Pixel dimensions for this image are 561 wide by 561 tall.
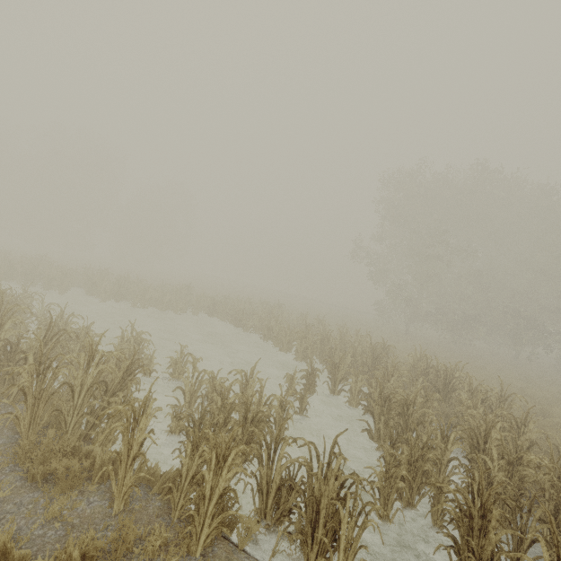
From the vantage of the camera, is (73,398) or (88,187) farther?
(88,187)

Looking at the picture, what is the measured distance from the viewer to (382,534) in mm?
5075

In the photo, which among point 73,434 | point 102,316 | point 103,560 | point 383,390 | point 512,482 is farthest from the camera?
point 102,316

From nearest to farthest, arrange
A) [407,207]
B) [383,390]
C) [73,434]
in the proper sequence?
[73,434] → [383,390] → [407,207]

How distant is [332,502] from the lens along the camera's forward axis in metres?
3.99

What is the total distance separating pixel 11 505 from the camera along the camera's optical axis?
370 cm

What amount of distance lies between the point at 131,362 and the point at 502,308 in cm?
3004

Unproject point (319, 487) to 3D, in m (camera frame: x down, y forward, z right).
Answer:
(3.16, 4.35, 0.58)

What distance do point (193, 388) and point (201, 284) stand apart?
3430 centimetres

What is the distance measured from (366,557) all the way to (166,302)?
1768 cm

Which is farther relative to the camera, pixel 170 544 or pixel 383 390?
pixel 383 390

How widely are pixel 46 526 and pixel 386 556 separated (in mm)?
5037

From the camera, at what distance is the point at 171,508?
167 inches

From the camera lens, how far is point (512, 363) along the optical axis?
83.8ft

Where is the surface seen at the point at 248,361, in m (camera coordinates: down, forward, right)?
(3.99, 14.08, -1.60)

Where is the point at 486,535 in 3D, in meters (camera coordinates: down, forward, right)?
(3.42, 3.81, 2.75)

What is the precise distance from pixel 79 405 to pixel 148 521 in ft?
7.90

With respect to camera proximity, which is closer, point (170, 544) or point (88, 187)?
point (170, 544)
